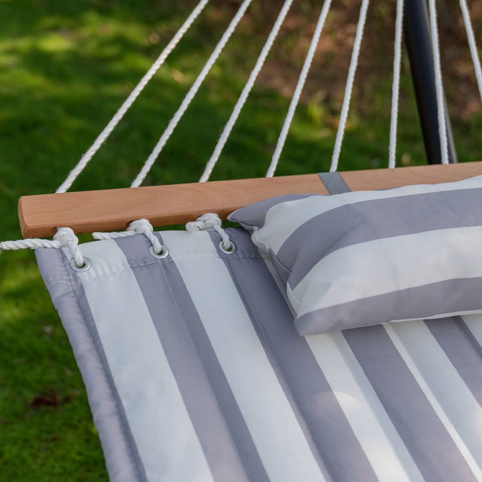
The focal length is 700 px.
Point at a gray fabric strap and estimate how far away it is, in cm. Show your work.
Position in the image: (334, 182)
Edge pixels: (318, 172), (349, 191)
Apparent size = √((349 - 318)² + (191 - 172)²) = 36 px
Real size ≈ 5.2 cm
Depth = focal length × real size / apparent size = 700 × 5.2 / 36 = 101.1 cm
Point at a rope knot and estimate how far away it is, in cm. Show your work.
Position in the image: (210, 226)
Edge pixels: (196, 219), (233, 244)
Apparent size = √((233 - 196)² + (244 - 219)²) = 45 px
Real size ≈ 5.9 cm
Depth = focal length × real size / apparent size = 700 × 5.9 / 45 = 91.8 cm
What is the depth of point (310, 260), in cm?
80.9
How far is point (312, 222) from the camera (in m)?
0.828
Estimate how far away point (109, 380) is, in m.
0.776
